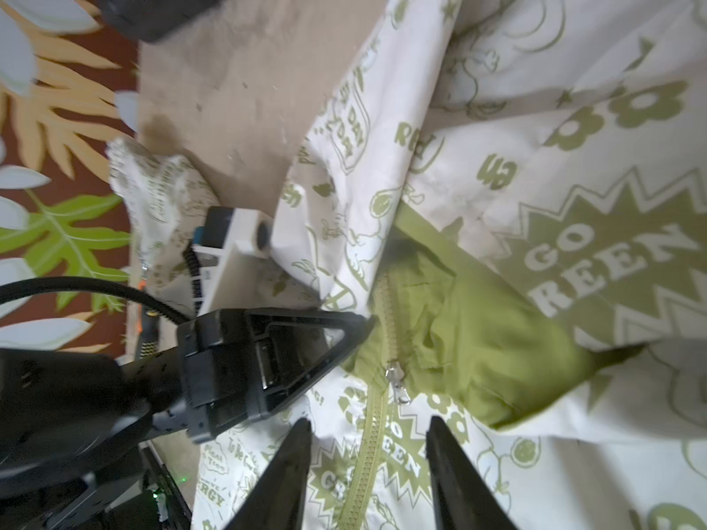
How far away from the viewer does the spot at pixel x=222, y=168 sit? Looks like 34.6 cm.
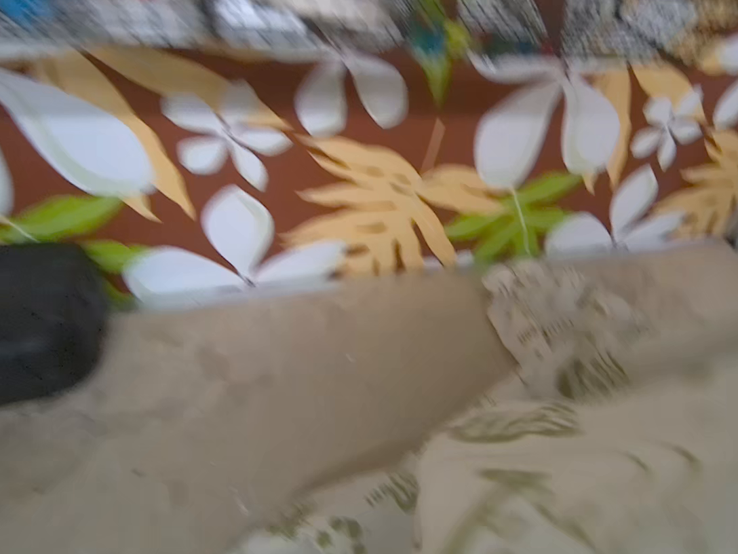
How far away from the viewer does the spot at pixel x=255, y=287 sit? Looks like 57.7 cm.
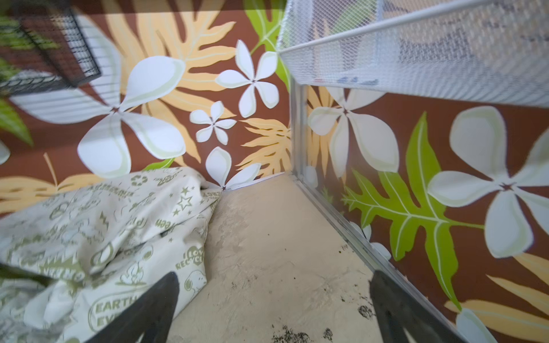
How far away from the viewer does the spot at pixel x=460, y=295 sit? Looks like 25.3 cm.
